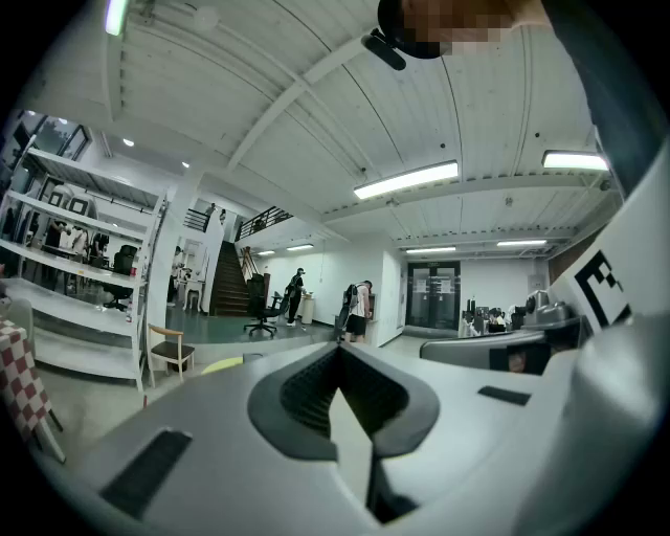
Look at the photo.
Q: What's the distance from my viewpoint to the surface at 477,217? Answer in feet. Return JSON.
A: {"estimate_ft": 7.7}
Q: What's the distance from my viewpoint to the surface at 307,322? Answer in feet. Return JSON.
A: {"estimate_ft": 13.2}
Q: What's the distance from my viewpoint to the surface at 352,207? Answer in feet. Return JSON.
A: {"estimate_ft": 9.0}
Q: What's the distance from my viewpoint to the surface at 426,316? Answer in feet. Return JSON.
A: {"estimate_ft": 15.9}
